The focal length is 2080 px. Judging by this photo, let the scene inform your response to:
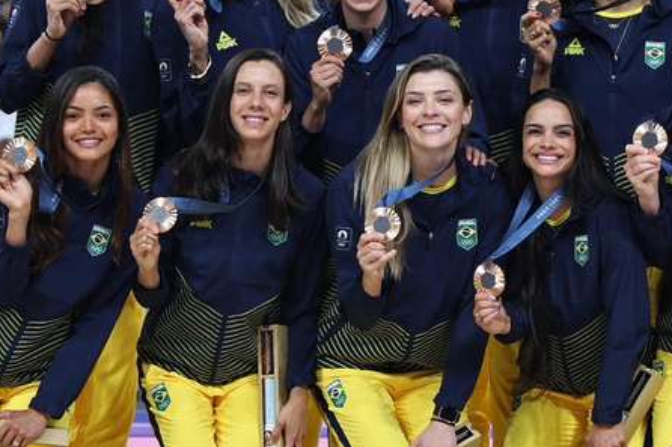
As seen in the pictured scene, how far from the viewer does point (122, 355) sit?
651 centimetres

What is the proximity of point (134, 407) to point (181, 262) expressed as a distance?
0.65 meters

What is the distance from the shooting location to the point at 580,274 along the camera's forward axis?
19.9ft

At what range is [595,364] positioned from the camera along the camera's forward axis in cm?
612

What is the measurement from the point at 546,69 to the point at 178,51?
1.13 m

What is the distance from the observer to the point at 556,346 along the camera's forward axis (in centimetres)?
611

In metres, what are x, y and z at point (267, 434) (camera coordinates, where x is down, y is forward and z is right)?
(0.62, 6.08, -0.20)

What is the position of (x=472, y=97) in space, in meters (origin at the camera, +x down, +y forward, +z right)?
(-0.38, 6.17, 0.40)

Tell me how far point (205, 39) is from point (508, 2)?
3.16ft

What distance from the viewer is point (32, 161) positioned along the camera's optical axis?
231 inches

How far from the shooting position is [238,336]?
6.12m

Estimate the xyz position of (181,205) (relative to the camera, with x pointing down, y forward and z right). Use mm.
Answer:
(-52, 6037, -445)

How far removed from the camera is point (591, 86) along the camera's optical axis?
6306 millimetres

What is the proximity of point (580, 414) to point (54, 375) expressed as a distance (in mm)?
1544

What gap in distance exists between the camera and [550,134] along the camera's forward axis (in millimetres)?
6017

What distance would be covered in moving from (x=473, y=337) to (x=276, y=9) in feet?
4.22

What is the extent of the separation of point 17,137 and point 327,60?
0.93 m

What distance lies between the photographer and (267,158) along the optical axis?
6.16 meters
